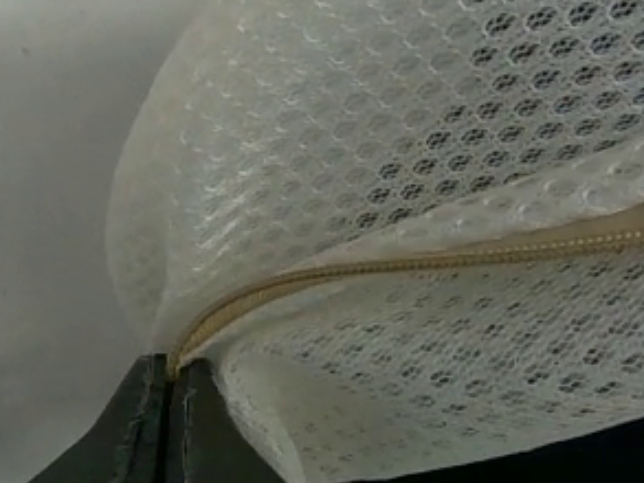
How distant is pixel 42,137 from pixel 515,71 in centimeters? 12.6 centimeters
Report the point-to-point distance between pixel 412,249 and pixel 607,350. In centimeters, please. 3.2 centimeters
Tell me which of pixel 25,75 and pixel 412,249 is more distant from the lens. Pixel 25,75
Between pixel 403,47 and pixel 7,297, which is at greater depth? Pixel 7,297
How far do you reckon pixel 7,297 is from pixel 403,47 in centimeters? 11.8 centimeters
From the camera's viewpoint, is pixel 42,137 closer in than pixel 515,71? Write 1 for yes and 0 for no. 0
